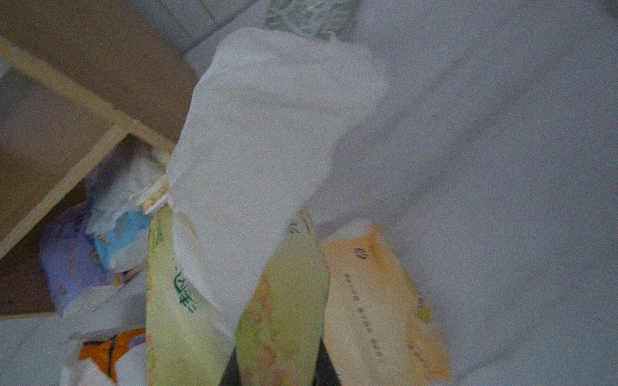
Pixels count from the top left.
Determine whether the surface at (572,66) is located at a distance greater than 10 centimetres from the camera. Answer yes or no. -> yes
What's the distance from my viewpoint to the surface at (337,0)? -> I'd say 34.8 centimetres.
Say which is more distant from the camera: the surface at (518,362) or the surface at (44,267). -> The more distant is the surface at (44,267).
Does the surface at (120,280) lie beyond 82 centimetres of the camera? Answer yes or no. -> no
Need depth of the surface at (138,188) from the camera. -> Roughly 25.9 centimetres from the viewpoint.
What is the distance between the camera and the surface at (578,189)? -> Around 23.6 centimetres.
